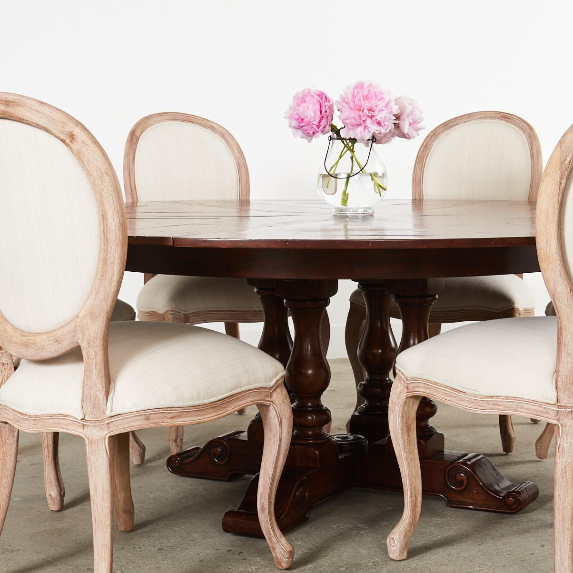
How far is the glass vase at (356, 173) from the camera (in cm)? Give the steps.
Opposite edges: (347, 141), (347, 217)
Physical size ≈ 20.5 cm
Apparent size = 217 - 141 = 76 px
Focal length ≈ 920 px
Depth = focal length · physical size / apparent size = 920 · 20.5 / 76 = 248.2 cm
